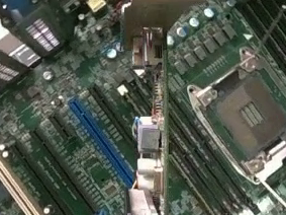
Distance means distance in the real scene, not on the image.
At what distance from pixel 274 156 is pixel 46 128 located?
0.637ft

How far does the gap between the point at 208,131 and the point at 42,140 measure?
0.14 metres

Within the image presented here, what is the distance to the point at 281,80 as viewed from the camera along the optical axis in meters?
0.35

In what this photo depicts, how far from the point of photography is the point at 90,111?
33.9 cm

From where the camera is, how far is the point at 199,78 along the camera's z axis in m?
0.35

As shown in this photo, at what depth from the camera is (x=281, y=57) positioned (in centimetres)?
34.6

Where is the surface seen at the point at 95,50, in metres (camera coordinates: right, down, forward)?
(-0.041, -0.049, 0.342)

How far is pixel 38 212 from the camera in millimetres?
321

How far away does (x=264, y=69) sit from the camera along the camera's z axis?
1.146ft

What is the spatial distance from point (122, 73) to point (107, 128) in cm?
4.8

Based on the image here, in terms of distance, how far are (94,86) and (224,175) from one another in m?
0.13

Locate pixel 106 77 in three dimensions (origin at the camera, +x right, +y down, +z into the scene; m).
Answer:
(-0.031, -0.025, 0.341)

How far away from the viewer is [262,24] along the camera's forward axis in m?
0.35

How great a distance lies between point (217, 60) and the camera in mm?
347

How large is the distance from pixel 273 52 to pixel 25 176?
0.24m

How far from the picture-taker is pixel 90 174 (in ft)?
1.11

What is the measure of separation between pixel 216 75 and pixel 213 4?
0.201 ft

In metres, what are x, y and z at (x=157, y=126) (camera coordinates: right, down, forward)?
(0.006, 0.007, 0.153)
